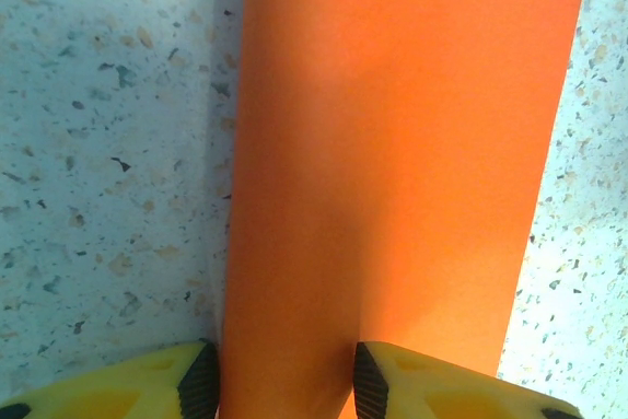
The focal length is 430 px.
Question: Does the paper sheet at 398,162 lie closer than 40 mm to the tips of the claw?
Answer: no

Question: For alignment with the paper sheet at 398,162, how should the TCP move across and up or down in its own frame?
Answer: right by 25 mm / up by 39 mm

